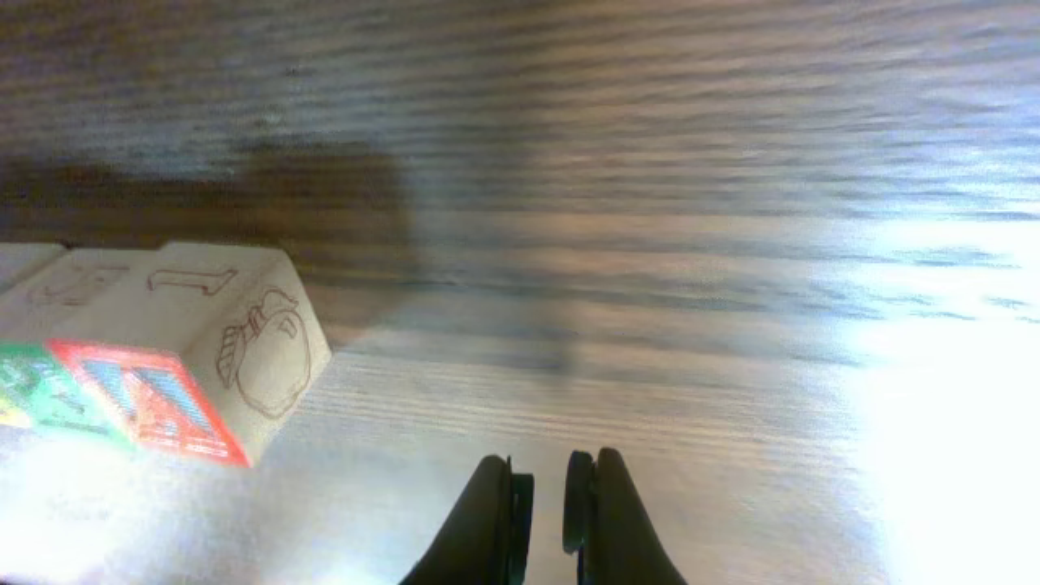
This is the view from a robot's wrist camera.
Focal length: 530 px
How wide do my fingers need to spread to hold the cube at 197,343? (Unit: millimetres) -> My estimate is 41 mm.
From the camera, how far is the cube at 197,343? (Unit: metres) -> It's about 0.085 m away.
